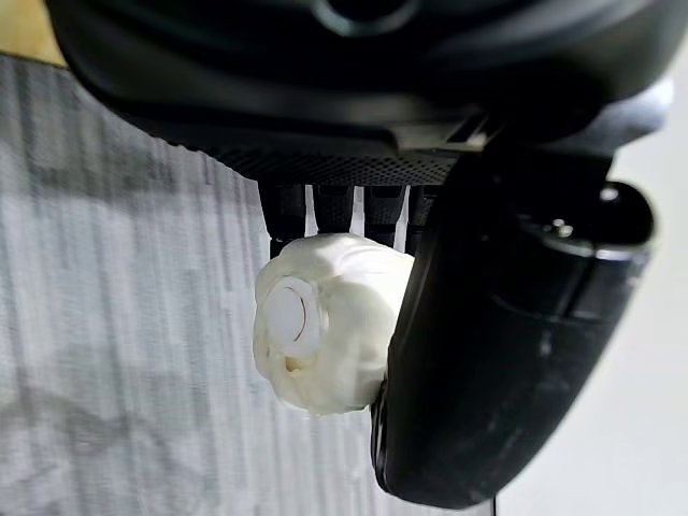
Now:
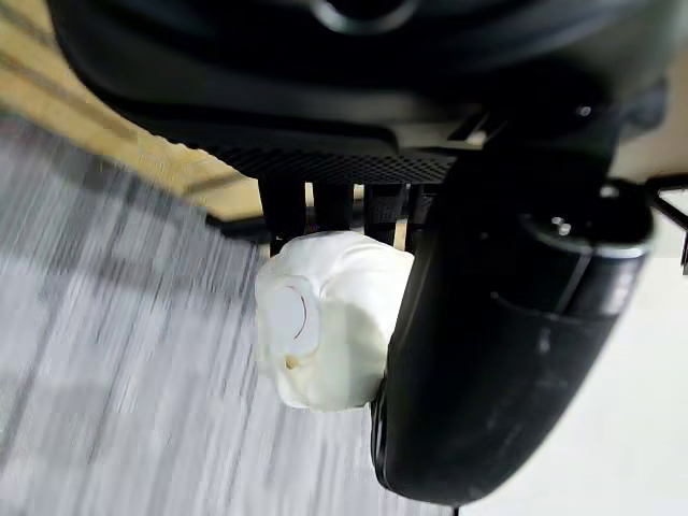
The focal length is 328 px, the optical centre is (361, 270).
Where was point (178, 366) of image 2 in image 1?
[174, 271]
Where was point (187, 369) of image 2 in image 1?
[185, 273]
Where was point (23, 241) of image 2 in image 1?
out of view
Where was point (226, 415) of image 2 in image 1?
[243, 307]
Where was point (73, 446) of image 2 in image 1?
[97, 363]
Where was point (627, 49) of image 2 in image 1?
on the gripper
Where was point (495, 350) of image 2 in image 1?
on the gripper
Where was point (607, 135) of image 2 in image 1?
on the gripper
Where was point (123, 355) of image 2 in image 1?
[107, 272]
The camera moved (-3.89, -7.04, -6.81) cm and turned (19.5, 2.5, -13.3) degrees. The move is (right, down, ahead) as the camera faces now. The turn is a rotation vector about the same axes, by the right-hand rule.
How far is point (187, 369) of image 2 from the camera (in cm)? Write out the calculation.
Same point in image 1: (185, 273)
Lens distortion: small
With the camera's turn undone = (185, 273) rotated by (-19.5, -2.5, 13.3) degrees = (149, 343)
Disparity in x = 149 − 187 = -38 px
Pixels from centre = 149 − 361 = -212 px
Depth = (focal length × move right − pixels from centre × move ahead) ÷ disparity = (328 × (-3.89) − (-212) × (-6.81)) ÷ (-38) = (-1275.92 − 1443.72) ÷ (-38) = -2719.64 ÷ (-38) = 71.6 cm
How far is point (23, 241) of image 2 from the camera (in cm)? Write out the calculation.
Same point in image 1: out of view, so can't triangulate
Depth ≈ 50.4 cm
